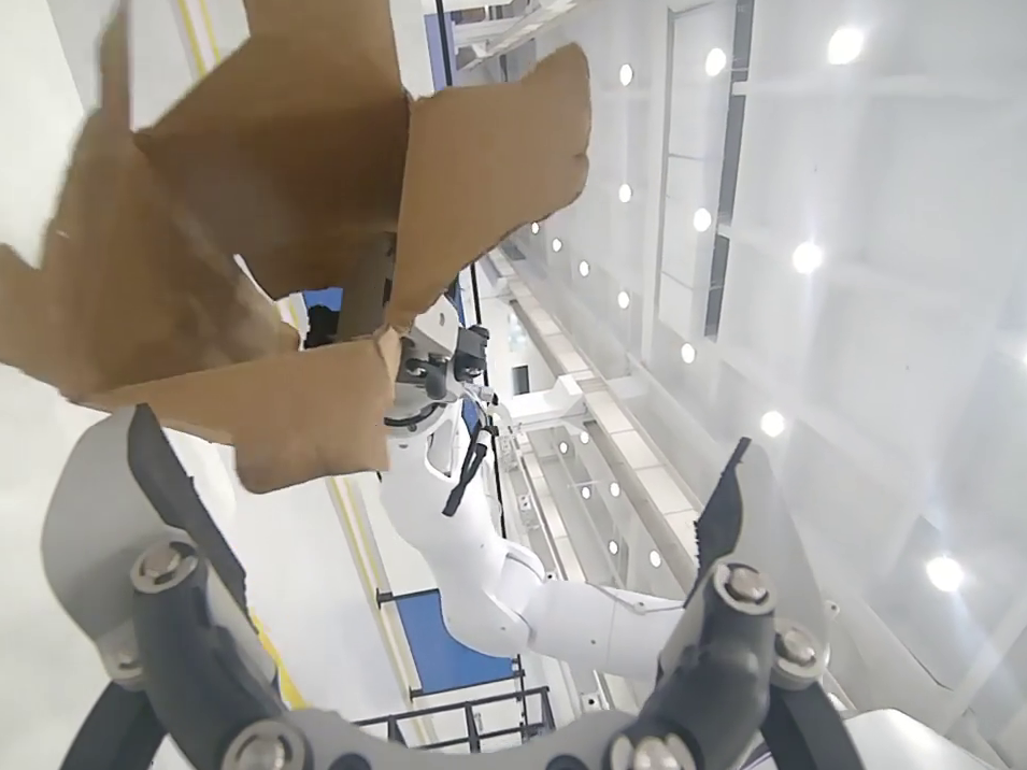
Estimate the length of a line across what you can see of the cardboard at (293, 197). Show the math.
Actual size: about 11.9 cm
Edges: (177, 428), (389, 10)
Apparent size = sqrt((389 - 177)^2 + (428 - 10)^2) = 469 px
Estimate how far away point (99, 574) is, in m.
0.081
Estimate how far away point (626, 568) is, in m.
6.414
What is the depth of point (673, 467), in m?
6.453
